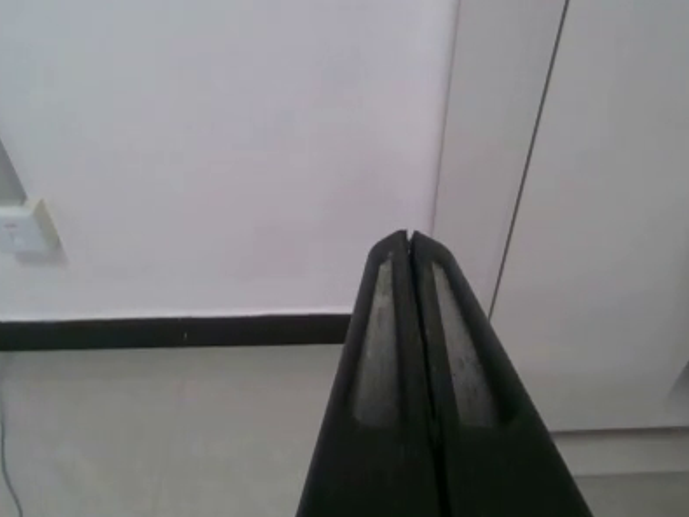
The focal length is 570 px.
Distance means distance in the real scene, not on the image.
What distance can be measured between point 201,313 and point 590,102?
54.5 cm

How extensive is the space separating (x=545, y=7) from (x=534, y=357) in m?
0.297

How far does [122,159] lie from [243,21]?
0.193 metres

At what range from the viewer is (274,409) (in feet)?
2.334

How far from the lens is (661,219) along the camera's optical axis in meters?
0.390

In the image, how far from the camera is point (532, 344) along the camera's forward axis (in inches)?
18.77

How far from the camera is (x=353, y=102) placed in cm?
56.1

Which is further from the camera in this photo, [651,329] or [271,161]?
[271,161]

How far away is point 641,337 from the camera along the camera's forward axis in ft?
1.580

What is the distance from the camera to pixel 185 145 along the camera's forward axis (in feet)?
1.922

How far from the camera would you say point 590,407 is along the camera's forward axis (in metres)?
0.554

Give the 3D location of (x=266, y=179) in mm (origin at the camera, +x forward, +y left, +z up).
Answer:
(615, 84, 85)

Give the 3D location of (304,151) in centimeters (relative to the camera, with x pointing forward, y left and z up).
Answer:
(59.4, 4.1, 11.1)

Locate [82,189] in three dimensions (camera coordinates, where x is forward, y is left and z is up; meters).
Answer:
(0.614, 0.278, 0.073)

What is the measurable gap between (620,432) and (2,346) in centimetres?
79.0

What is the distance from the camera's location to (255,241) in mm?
667

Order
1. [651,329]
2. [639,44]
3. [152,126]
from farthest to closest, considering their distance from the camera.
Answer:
[152,126]
[651,329]
[639,44]

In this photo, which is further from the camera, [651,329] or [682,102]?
[651,329]

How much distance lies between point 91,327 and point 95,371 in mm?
60

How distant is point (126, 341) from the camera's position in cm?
74.7

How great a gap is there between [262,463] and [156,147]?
0.375 metres

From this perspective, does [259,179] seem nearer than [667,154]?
No

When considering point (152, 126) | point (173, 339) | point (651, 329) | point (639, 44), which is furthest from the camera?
point (173, 339)
